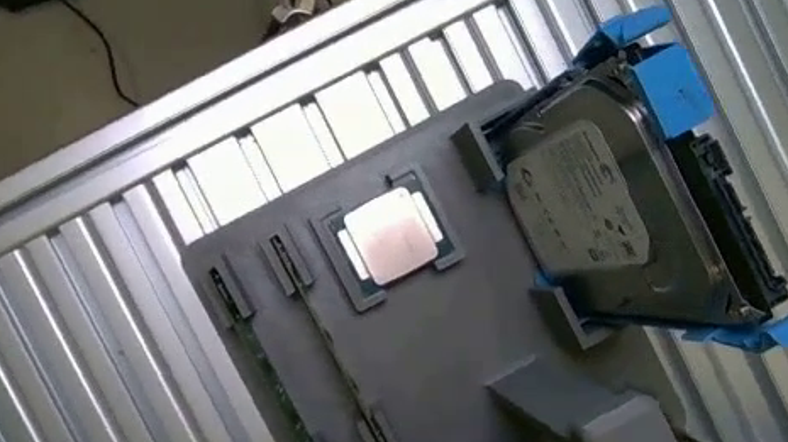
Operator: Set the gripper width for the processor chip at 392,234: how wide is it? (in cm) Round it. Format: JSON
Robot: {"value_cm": 5}
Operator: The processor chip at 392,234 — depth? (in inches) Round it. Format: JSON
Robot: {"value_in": 14}
